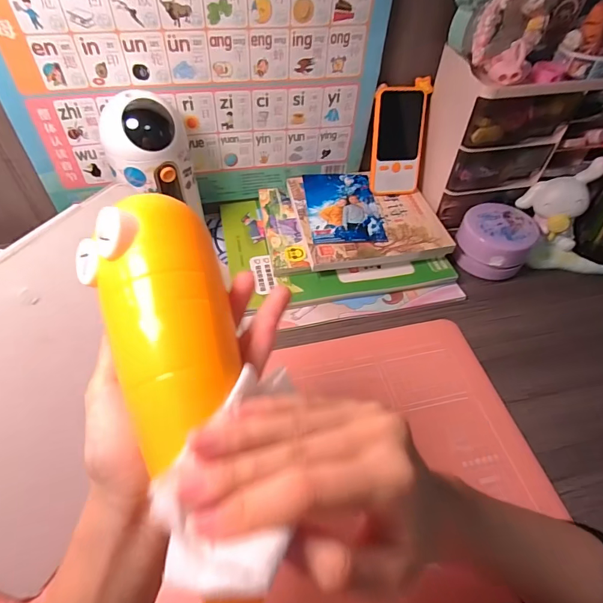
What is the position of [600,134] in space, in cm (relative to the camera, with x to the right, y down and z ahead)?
(32.9, -18.4, 45.2)

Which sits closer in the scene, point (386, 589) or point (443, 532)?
point (386, 589)

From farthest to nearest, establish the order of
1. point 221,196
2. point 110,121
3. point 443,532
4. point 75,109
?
1. point 221,196
2. point 75,109
3. point 110,121
4. point 443,532

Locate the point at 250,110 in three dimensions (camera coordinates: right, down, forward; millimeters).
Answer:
(-58, -215, 451)

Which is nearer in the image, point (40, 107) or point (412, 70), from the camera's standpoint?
point (40, 107)

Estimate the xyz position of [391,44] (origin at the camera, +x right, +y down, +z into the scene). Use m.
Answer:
(0.098, -0.281, 0.444)

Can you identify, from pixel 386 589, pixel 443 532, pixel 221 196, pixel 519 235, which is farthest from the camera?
pixel 221 196

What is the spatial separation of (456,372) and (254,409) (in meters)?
0.293

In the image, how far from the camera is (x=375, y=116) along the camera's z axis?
47.9cm

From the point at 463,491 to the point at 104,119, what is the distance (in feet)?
1.358

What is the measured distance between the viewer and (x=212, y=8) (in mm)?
370

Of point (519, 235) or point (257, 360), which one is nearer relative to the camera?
point (257, 360)

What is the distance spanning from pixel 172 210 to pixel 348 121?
34.7 cm

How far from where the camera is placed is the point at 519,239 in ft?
1.480

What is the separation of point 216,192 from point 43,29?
229mm

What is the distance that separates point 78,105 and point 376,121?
0.328m

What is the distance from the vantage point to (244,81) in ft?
1.398

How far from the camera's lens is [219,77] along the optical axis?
41.8 centimetres

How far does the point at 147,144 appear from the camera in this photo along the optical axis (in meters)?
0.383

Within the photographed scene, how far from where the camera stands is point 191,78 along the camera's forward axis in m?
0.413

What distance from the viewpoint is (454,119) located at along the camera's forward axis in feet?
1.455

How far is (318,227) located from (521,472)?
12.36 inches

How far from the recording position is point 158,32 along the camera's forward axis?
37.7 cm
